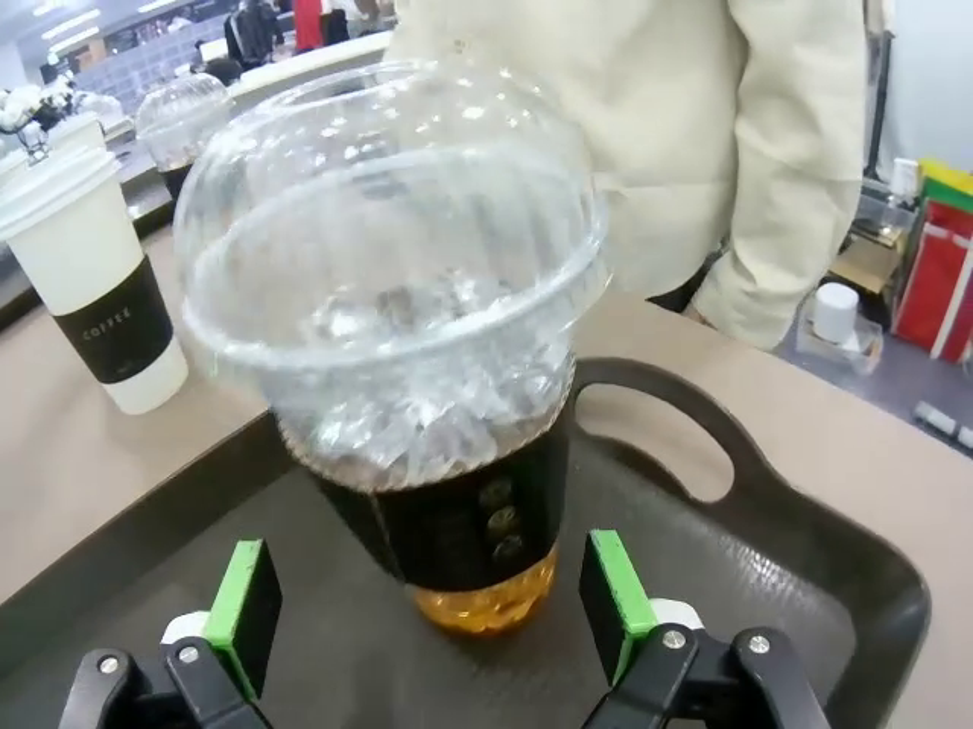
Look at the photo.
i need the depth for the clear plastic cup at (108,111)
The clear plastic cup at (108,111) sits about 180.0 centimeters away.
